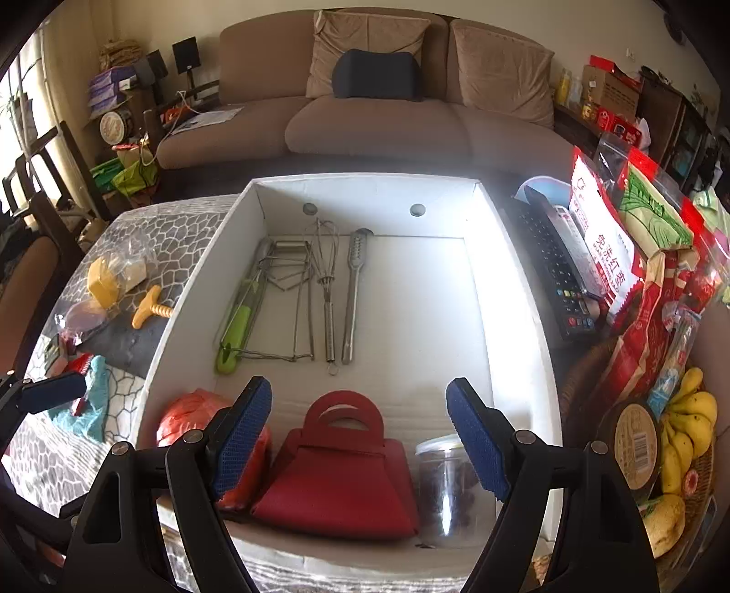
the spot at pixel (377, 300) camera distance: 333 millimeters
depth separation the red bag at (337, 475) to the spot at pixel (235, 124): 651 millimeters
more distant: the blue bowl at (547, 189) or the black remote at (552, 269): The blue bowl
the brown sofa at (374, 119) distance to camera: 799 millimeters
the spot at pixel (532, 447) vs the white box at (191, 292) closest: The spot at pixel (532, 447)
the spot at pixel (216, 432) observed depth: 74 millimeters
